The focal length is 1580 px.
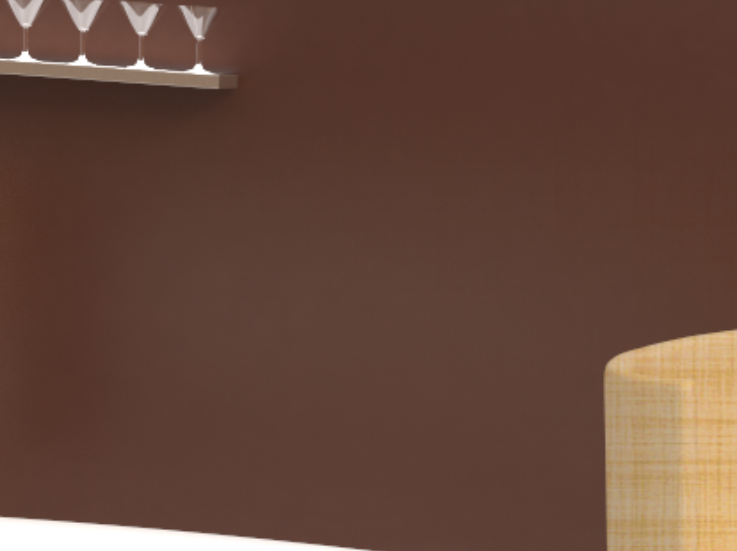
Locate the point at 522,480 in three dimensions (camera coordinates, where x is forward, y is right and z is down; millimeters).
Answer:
(4348, 427, 571)

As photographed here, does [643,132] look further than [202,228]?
No

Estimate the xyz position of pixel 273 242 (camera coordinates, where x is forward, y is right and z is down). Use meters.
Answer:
(4.41, -0.26, -0.09)

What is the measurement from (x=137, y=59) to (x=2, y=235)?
0.63 meters

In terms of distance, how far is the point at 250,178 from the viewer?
4394mm

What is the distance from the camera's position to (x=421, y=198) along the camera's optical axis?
4321mm

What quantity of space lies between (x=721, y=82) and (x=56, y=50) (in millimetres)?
1800

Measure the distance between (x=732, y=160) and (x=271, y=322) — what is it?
134 cm

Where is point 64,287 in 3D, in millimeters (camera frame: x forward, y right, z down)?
(4481, -855, 35)

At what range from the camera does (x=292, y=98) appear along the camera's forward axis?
435cm

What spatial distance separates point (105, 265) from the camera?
447cm

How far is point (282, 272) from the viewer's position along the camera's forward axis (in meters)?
4.42

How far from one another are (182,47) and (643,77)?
4.11ft

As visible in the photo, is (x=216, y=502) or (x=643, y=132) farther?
(x=216, y=502)

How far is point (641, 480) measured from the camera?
2.54 metres

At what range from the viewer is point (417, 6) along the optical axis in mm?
4262

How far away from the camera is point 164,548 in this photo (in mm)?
4665

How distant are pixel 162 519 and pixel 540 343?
1.21m

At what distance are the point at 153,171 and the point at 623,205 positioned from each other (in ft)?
4.26

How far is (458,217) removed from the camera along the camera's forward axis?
431 cm
